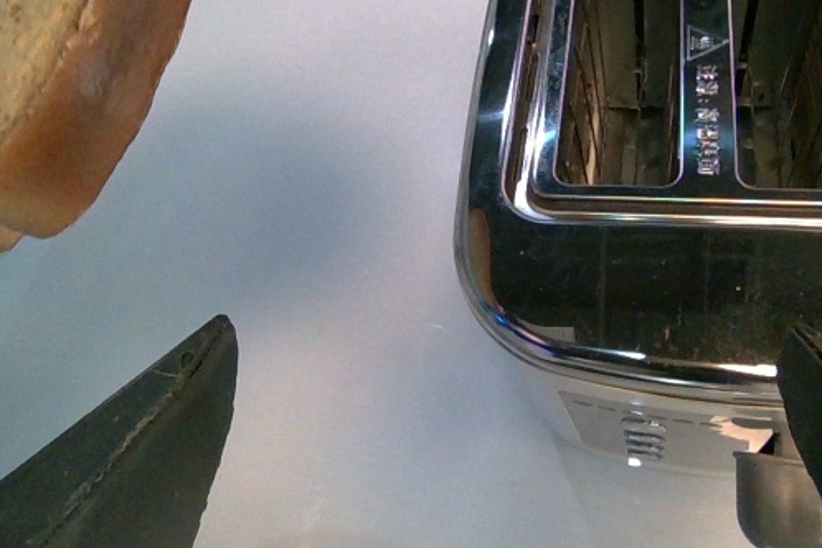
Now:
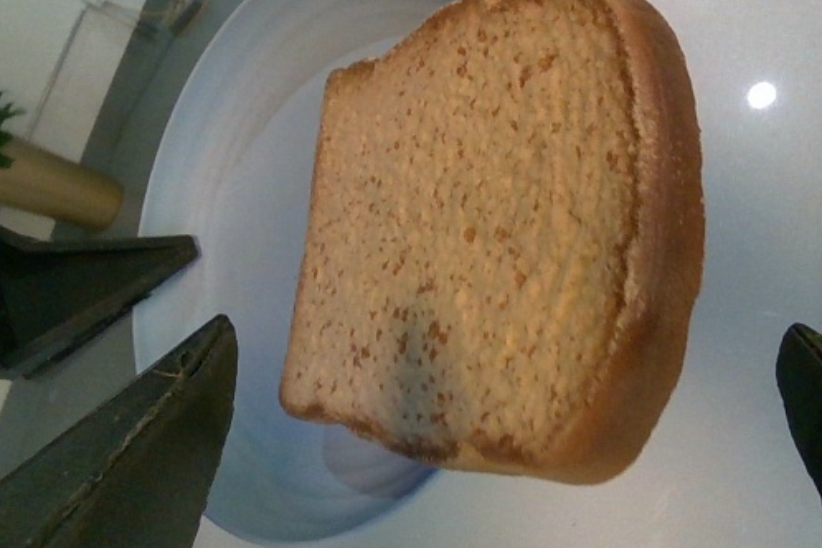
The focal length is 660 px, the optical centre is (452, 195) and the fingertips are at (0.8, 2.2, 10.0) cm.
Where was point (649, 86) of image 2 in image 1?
out of view
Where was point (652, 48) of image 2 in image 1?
out of view
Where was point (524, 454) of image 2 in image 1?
out of view
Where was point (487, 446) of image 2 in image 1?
out of view
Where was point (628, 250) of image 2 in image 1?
out of view
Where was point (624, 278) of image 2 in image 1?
[83, 8]
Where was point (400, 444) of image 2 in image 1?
out of view
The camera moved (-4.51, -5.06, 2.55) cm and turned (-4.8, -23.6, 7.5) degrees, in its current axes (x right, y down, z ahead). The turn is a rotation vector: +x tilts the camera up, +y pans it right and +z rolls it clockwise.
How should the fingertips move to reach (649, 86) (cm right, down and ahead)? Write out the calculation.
In image 1: out of view, so can't triangulate
Estimated depth ≈ 11.0 cm
Right of the camera = (x - centre x) · depth / focal length = (649 - 452) · 11.0 / 660 = 3.3 cm
Down from the camera = (y - centre y) · depth / focal length = (86 - 195) · 11.0 / 660 = -1.8 cm
From the fingertips = (right, down, depth) - fingertips = (3.3, -1.8, 11.0) - (0.8, 2.2, 10.0) = (2.5, -4.0, 1.0) cm
Between the fingers? no
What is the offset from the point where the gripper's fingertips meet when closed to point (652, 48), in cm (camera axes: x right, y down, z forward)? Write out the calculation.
In image 1: out of view, so can't triangulate
Estimated depth ≈ 11.6 cm
Right of the camera = (x - centre x) · depth / focal length = (652 - 452) · 11.6 / 660 = 3.5 cm
Down from the camera = (y - centre y) · depth / focal length = (48 - 195) · 11.6 / 660 = -2.6 cm
From the fingertips = (right, down, depth) - fingertips = (3.5, -2.6, 11.6) - (0.8, 2.2, 10.0) = (2.7, -4.8, 1.6) cm
Between the fingers? no
